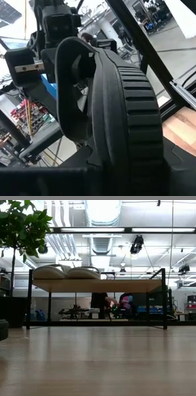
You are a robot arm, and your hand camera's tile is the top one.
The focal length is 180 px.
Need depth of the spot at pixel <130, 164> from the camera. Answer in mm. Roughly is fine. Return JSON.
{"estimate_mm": 62}
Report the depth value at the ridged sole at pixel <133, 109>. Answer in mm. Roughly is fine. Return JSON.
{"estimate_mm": 69}
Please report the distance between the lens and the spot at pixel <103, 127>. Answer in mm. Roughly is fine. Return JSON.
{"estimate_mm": 71}
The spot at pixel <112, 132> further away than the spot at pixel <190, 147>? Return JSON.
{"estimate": false}
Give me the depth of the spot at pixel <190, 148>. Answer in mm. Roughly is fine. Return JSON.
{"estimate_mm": 457}
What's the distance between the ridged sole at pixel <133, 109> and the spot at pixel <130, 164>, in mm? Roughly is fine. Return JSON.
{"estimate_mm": 21}
